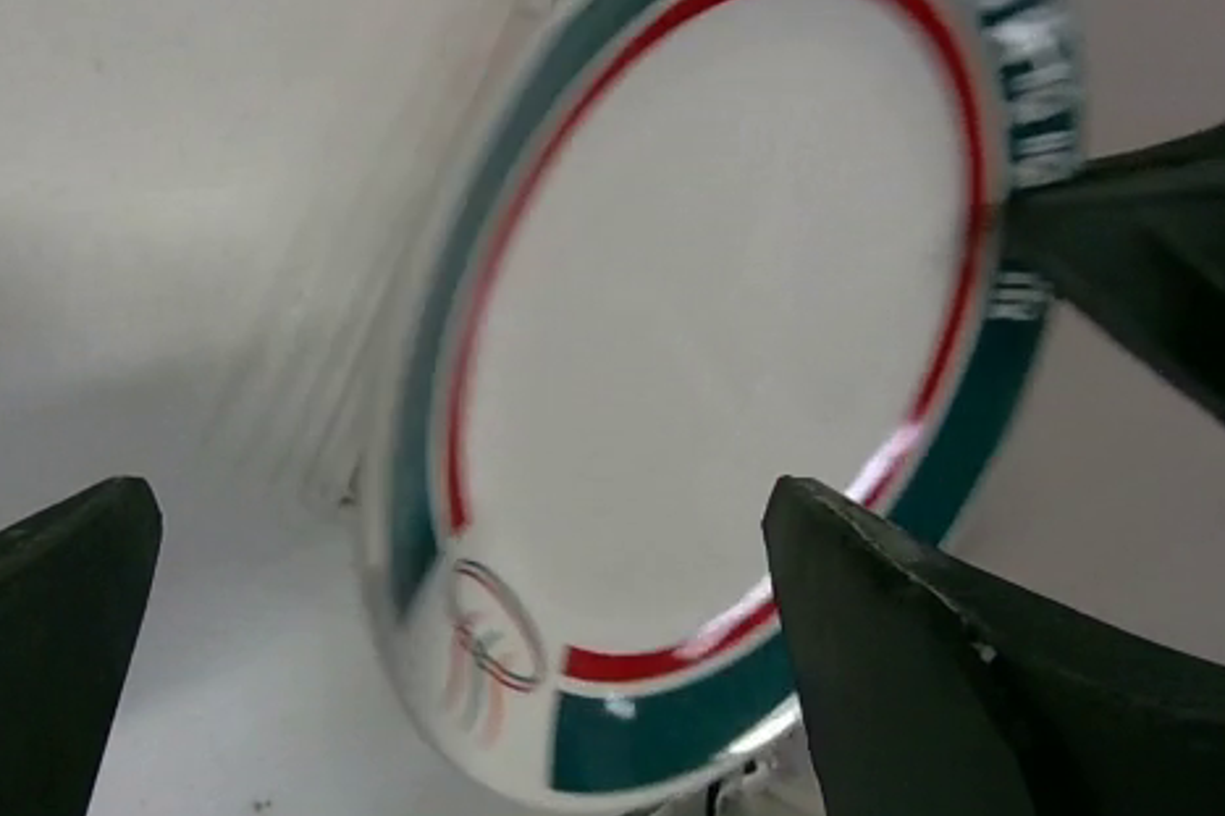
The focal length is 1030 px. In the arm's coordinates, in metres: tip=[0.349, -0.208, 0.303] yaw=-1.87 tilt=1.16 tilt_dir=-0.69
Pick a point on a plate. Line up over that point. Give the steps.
Plate: pixel (712, 274)
Going straight down, the gripper lands at: (405, 500)
Gap right in the picture ≈ 0.077 m
Gap up in the picture ≈ 0.048 m
Picture right, in the arm's axes = (cos(yaw), sin(yaw)) = (cos(-1.87), sin(-1.87)) = (-0.295, -0.956)
Picture up, in the arm's axes = (-sin(yaw), cos(yaw)) = (0.956, -0.295)
Move = gap right · picture right + gap up · picture up = 0.077 · (-0.295, -0.956) + 0.048 · (0.956, -0.295) = (0.023, -0.088) m
Goal = tip + move = (0.349, -0.208) + (0.023, -0.088) = (0.372, -0.296) m
Distance to move = √(0.023² + (-0.088)²) = 0.091 m
Lined up to begin with (within 0.02 m)? 0.091 ≥ 0.02, so no
